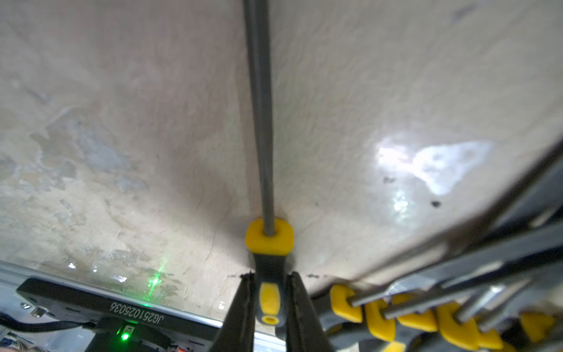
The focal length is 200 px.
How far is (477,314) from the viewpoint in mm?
85

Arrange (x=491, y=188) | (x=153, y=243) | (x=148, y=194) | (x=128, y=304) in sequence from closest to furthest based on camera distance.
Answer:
(x=491, y=188) → (x=148, y=194) → (x=153, y=243) → (x=128, y=304)

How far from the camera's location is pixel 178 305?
159 mm

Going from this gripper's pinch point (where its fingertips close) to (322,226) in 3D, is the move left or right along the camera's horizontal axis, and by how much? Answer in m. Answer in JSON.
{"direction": "right", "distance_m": 0.018}

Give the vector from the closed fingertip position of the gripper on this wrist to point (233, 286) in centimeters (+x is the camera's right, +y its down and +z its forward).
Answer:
(-2.5, 1.4, 2.4)

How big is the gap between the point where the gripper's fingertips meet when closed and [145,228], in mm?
67

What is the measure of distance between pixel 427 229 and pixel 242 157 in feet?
0.217

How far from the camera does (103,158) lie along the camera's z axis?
72mm

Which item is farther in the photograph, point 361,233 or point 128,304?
point 128,304

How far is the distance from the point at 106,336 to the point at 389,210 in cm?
24.1

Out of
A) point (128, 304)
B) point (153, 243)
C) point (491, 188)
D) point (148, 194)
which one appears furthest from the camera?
point (128, 304)

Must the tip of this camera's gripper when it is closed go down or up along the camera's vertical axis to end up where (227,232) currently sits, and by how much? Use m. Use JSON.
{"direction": "up", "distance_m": 0.026}

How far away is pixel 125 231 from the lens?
0.101m

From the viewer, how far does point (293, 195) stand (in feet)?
0.221

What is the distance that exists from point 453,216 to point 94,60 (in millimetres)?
111

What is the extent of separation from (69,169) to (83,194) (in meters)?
0.014

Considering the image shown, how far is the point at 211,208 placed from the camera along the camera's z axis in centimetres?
7.8

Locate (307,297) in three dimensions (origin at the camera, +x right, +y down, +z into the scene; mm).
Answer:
(13, 46, 77)

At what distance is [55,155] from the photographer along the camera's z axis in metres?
0.075

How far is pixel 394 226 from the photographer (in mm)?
69

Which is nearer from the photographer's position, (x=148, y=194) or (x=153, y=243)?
(x=148, y=194)

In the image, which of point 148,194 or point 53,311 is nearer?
point 148,194

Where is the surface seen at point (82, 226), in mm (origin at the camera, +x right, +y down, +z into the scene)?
(-102, 28, 105)

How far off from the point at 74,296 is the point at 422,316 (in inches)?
9.77

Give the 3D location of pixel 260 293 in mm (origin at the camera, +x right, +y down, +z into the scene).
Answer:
(-6, 49, 84)

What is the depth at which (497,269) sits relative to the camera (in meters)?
0.068

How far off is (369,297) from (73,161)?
13.1 centimetres
